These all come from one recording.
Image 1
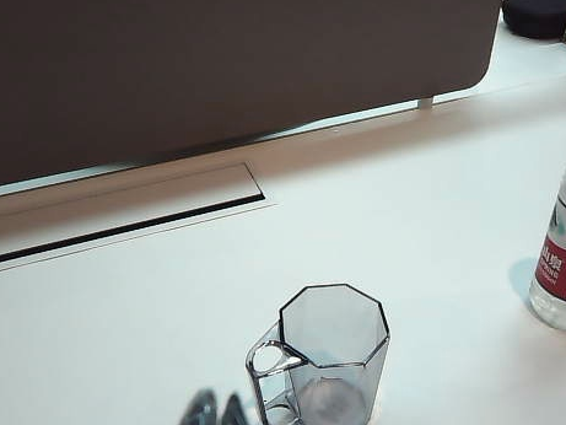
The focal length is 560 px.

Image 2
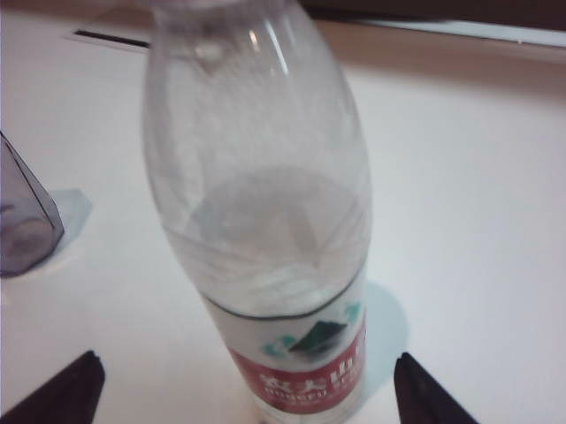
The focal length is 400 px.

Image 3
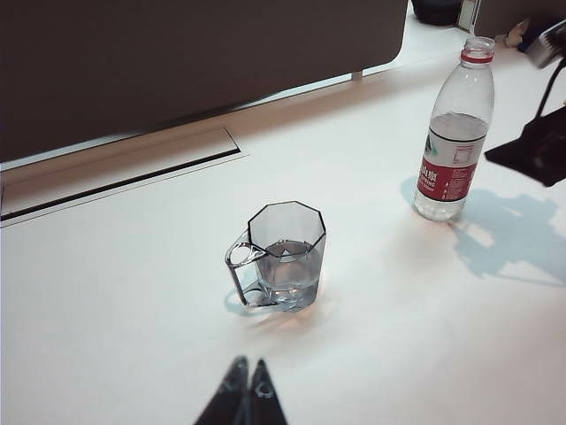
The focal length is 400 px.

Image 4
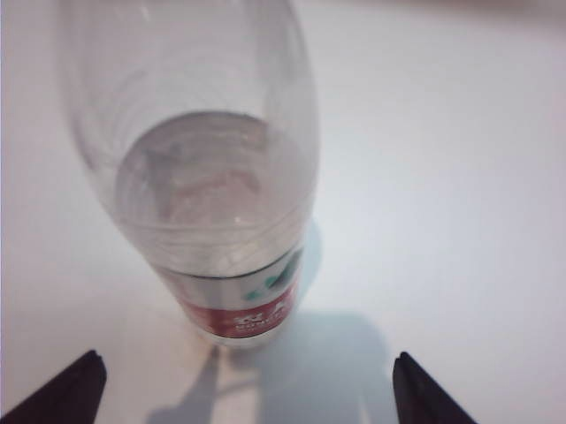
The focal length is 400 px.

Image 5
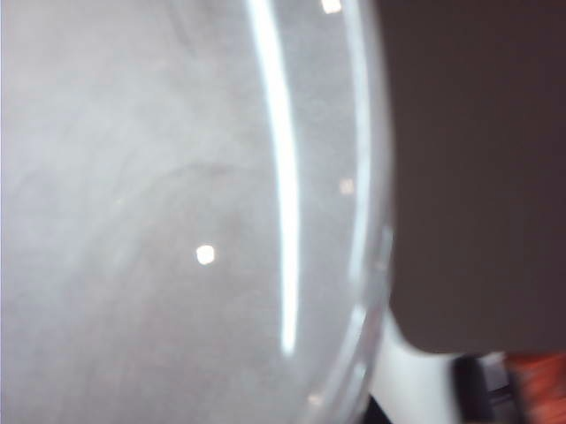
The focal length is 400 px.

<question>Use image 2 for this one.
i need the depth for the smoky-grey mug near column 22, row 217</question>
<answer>Its depth is about 28.3 cm.</answer>
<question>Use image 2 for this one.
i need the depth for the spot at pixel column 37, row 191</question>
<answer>29.6 cm, roughly.</answer>
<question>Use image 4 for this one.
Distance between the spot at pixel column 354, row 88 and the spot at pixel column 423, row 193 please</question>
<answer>I'd say 10.1 cm.</answer>
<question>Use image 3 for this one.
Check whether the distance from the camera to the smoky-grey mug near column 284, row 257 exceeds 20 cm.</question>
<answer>yes</answer>
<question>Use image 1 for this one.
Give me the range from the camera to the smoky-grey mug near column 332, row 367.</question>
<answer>About 37.5 cm.</answer>
